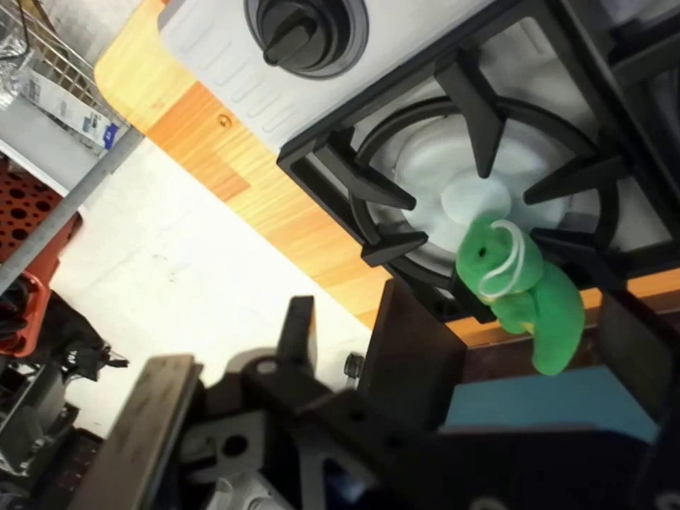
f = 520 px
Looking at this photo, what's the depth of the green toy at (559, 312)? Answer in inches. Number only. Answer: 8.1
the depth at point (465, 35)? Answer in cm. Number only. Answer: 17.3
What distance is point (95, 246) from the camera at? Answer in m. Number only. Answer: 1.663
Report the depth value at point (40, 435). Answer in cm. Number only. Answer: 260.3
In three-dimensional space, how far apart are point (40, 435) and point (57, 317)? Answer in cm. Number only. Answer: 85.5
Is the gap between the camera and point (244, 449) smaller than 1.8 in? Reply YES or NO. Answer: NO
